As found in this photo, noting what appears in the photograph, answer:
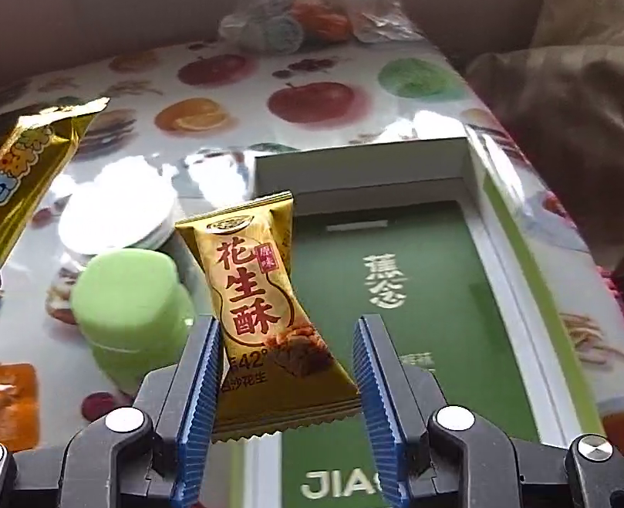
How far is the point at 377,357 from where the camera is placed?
0.105 metres

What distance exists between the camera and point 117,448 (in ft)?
0.238

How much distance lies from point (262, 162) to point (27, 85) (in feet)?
1.606

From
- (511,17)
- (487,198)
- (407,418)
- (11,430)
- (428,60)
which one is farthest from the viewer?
(511,17)

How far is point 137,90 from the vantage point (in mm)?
491

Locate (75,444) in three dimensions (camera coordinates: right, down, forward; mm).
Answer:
(-41, 35, 72)

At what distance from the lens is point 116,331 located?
18.8 centimetres

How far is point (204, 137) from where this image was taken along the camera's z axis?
1.323 ft

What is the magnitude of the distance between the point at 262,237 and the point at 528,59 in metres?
0.604

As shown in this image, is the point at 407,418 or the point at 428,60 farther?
the point at 428,60

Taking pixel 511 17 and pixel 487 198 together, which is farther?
pixel 511 17

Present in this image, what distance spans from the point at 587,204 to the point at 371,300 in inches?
17.12

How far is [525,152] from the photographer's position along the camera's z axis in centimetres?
59.0

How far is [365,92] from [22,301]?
0.348 m

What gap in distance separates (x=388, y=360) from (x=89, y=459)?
6.4 cm

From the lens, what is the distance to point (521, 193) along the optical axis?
310 mm

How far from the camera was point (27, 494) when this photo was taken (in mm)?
63

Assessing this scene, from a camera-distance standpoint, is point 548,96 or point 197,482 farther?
point 548,96

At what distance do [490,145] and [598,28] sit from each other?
16.28 inches

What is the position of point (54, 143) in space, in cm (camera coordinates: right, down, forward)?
(-9.3, -3.9, 15.1)

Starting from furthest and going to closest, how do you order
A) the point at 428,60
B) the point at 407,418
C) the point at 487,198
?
the point at 428,60
the point at 487,198
the point at 407,418

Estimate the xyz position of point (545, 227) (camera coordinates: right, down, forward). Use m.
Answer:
(0.153, -0.014, 0.286)

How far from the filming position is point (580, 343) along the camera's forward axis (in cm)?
22.3
